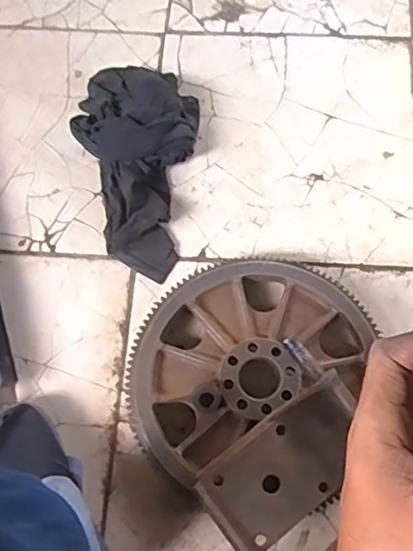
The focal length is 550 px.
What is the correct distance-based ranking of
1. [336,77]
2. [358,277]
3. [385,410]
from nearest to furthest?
[385,410] < [358,277] < [336,77]

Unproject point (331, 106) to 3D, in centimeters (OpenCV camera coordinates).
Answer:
(19.3, -26.0, 84.3)

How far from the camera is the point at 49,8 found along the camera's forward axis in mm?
957

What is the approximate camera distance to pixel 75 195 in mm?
820

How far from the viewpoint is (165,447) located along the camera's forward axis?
25.11 inches

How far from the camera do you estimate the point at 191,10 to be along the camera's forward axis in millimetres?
937

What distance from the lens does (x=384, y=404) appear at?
22.8cm

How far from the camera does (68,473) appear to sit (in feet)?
2.04

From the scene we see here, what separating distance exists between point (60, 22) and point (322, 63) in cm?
44.4

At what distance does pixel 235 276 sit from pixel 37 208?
0.32 m

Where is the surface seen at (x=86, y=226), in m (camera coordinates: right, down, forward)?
(-0.171, -0.069, 0.797)

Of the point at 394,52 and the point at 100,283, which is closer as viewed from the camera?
the point at 100,283

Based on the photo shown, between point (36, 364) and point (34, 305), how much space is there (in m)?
0.08

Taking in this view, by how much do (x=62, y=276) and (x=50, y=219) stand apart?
0.311ft

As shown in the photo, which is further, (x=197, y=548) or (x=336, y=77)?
(x=336, y=77)

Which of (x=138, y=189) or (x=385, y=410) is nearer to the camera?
(x=385, y=410)

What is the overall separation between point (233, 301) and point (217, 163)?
0.24m

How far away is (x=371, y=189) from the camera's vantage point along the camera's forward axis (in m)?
0.79

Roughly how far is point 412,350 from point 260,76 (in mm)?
734

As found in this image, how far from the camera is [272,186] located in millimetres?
806

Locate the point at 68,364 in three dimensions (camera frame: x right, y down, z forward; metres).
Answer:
(-0.182, 0.118, 0.733)

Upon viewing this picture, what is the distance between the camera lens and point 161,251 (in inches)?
30.58

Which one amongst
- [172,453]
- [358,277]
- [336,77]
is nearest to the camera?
[172,453]
